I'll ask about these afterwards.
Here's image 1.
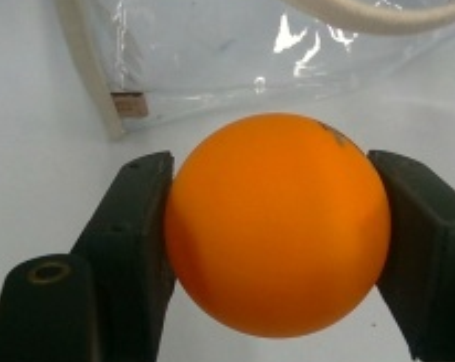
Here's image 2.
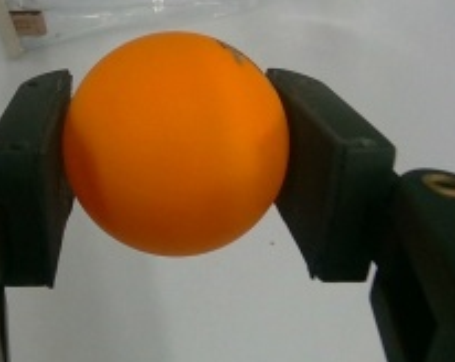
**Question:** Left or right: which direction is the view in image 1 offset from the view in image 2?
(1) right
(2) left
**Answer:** 2

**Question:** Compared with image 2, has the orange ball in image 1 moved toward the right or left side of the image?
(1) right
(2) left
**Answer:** 1

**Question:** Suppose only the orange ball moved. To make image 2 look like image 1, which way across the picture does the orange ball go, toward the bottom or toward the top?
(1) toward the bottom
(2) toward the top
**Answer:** 1

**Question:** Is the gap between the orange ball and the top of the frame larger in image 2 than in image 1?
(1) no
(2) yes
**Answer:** 1

